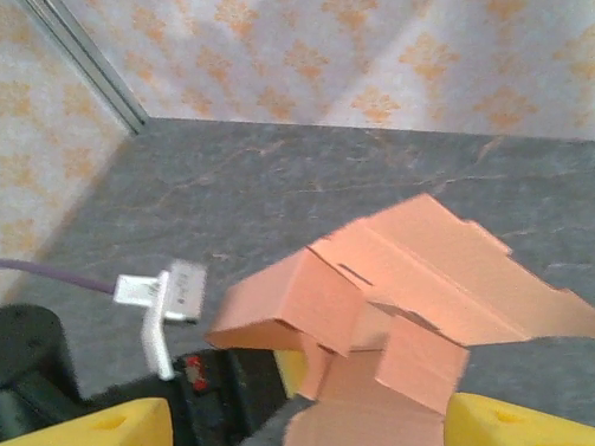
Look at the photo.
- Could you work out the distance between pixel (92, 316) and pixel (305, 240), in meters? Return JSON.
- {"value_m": 0.276}
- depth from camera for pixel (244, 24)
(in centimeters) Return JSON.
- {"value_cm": 53.6}
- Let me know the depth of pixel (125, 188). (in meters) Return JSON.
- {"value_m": 0.688}
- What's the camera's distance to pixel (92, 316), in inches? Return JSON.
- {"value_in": 21.9}
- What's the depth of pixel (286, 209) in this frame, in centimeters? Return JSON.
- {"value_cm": 54.8}
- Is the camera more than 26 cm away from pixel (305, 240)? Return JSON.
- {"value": true}
